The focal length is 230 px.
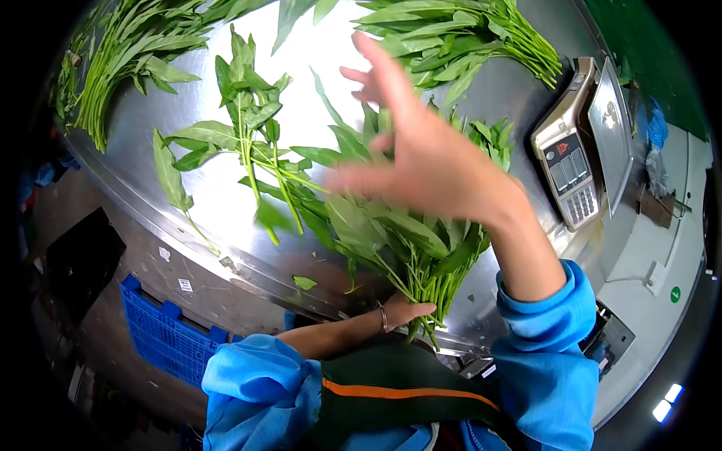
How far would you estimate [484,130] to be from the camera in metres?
0.321

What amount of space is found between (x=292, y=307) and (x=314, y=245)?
0.122m

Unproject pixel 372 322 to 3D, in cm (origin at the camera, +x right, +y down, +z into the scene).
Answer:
(0.3, 16.3, 35.0)

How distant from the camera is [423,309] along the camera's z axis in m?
0.373

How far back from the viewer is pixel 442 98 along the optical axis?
0.305 metres

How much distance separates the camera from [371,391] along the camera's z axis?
0.175m

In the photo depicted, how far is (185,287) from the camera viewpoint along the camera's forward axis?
1.174 metres

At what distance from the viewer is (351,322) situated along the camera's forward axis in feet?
1.089

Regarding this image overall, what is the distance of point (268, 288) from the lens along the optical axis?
360 mm

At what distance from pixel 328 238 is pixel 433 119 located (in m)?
0.262

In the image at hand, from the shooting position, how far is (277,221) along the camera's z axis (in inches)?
7.22

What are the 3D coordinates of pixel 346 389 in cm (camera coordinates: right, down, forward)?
(-2.3, 15.7, 17.5)

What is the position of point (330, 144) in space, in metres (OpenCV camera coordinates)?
(-0.054, -0.104, 0.297)

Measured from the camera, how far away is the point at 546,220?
456 mm
